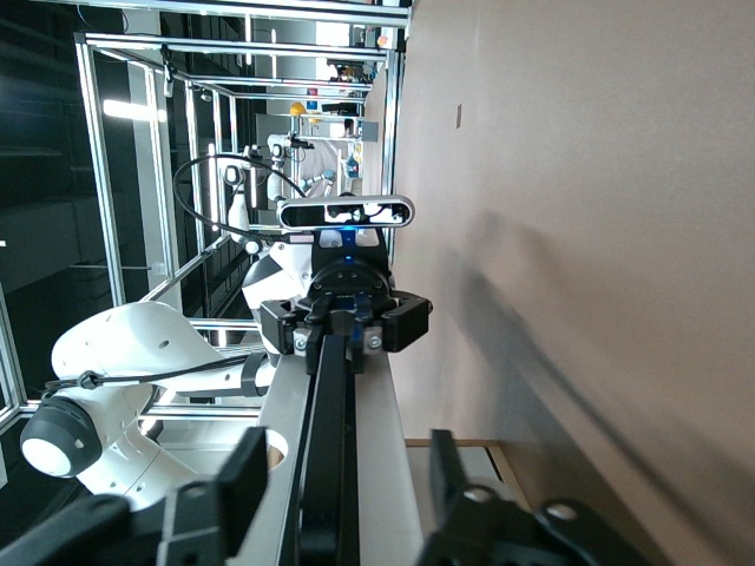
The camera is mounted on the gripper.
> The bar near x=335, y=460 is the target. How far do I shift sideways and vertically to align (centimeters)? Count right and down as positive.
-0.7, 1.4
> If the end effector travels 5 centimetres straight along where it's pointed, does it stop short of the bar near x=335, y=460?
no
